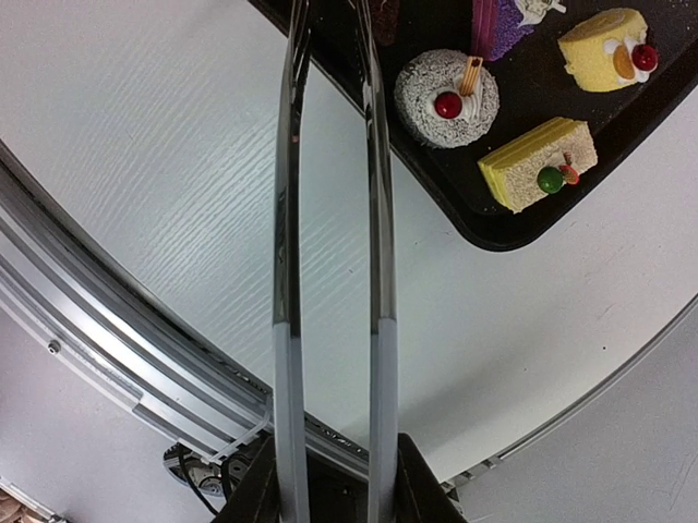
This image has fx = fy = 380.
relative to the camera, is the grey cherry cake at column 447, row 100 farther or closer than the metal rail at column 99, row 328?
closer
In the picture, would the grey cherry cake at column 447, row 100 be moved right or left to get to the metal rail at column 99, row 328?
left
Does the yellow roll at column 602, row 49 need to move down or up in the image so that it reaches the yellow slice at column 537, row 163?
down
Toward the metal rail at column 99, row 328, how far does the yellow roll at column 602, row 49 need to go in each camera direction: left/right, up/down, forward/back? Report lengths in cm. Use signs: + is left and up and forward.
+31.6, -16.1, +9.3
